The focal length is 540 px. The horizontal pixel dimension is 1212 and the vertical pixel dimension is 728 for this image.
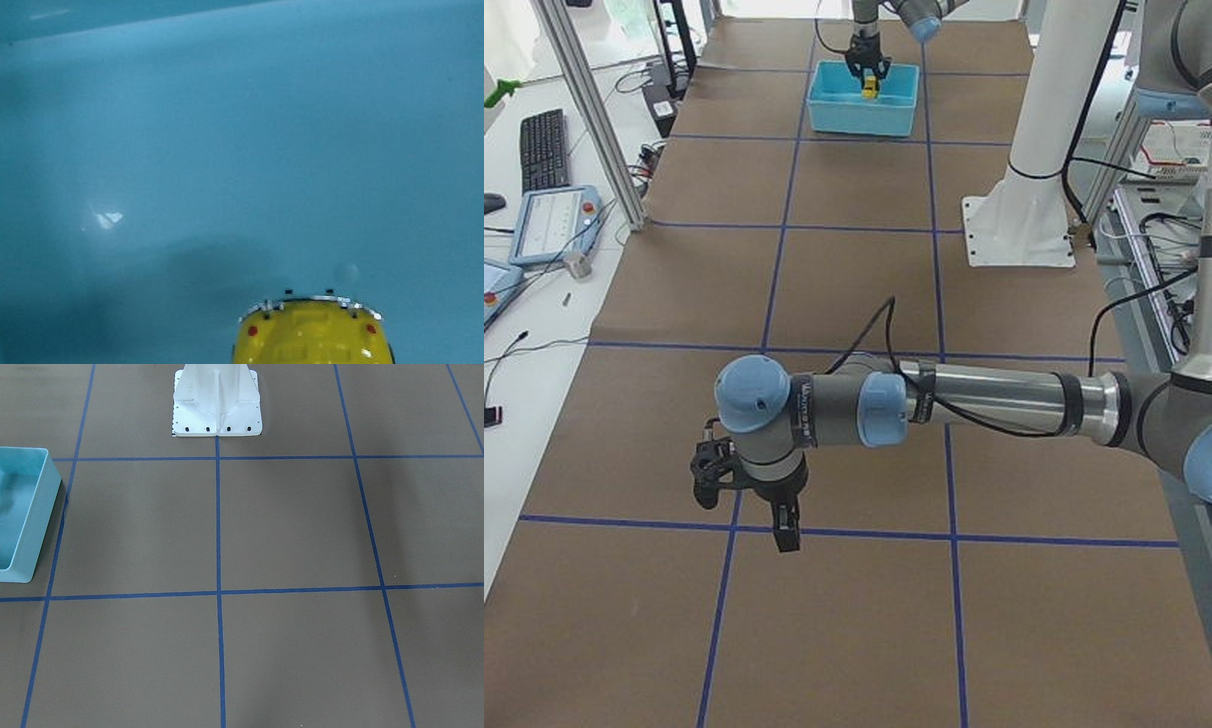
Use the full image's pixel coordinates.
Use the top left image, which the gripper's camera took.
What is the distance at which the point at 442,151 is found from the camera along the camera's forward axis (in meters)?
0.207

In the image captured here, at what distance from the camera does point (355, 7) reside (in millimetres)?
201

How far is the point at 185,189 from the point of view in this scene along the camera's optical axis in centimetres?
22.1

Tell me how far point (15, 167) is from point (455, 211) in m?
0.179

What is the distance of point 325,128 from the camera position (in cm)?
21.1

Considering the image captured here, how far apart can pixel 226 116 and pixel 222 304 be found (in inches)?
3.10

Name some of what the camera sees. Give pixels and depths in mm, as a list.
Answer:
- bin floor (244,170): 217 mm

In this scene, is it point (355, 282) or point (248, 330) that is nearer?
point (248, 330)

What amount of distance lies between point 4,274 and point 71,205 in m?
0.044

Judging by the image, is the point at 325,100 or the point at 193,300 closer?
the point at 325,100

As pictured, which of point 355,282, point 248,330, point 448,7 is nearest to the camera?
point 248,330

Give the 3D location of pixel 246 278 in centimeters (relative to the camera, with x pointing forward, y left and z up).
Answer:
(22.5, -0.2, -4.0)

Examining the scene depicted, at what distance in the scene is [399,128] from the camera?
8.17 inches

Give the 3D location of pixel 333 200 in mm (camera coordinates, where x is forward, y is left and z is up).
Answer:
(215, -37, -7)

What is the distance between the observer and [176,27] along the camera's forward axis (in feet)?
0.688

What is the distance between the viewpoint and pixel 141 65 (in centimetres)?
21.4

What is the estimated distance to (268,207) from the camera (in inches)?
8.61

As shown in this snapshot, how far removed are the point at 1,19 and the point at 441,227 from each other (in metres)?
0.181
